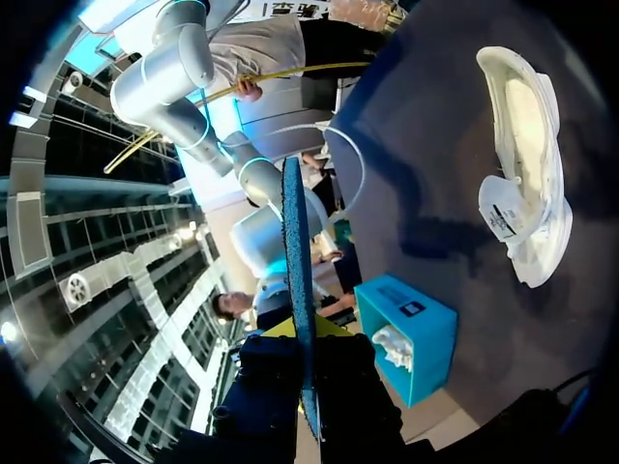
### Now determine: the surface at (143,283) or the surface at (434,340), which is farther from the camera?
surface at (143,283)

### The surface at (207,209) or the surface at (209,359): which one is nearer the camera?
surface at (207,209)

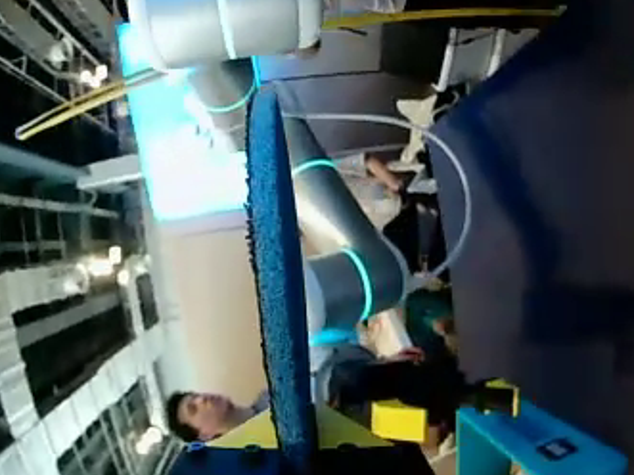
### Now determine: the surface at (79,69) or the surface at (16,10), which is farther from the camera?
surface at (79,69)

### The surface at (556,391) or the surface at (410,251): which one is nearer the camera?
surface at (556,391)

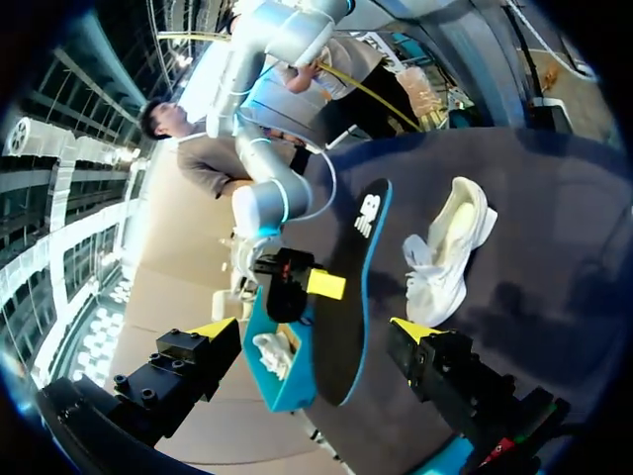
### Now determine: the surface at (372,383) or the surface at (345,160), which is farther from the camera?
surface at (345,160)

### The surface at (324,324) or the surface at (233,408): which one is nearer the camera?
surface at (324,324)

